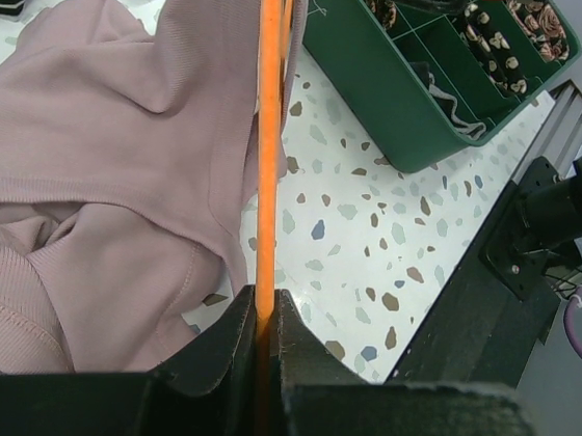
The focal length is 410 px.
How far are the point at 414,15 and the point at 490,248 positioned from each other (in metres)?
0.252

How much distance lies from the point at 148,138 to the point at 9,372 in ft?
0.516

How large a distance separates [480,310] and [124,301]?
0.324 meters

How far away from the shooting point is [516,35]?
46.3 cm

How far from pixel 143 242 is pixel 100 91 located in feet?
0.342

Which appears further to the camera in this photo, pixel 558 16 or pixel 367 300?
pixel 558 16

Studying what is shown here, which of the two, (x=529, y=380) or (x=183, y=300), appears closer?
(x=183, y=300)

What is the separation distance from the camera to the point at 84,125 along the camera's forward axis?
0.250 m

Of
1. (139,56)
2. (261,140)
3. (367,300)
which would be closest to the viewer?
(261,140)

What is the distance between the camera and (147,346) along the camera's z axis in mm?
234

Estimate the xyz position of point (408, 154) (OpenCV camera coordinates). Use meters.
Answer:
(0.108, -0.058, 0.374)

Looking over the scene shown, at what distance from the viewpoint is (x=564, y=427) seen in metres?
0.385

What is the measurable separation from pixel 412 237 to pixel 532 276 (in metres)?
0.155

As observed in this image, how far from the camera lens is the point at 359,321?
0.328 m

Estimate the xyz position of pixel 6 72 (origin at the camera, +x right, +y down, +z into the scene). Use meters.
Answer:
(-0.166, -0.085, 0.236)

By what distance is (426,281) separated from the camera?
374 mm

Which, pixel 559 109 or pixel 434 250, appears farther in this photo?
pixel 559 109

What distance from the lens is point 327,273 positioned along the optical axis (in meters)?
0.330

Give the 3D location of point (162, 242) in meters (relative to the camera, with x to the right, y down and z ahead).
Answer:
(-0.075, 0.014, 0.236)

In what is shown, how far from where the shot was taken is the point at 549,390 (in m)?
0.390

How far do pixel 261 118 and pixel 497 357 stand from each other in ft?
1.186

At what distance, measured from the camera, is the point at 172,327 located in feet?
0.827

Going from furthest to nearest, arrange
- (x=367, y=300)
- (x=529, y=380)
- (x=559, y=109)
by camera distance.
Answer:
(x=559, y=109), (x=529, y=380), (x=367, y=300)
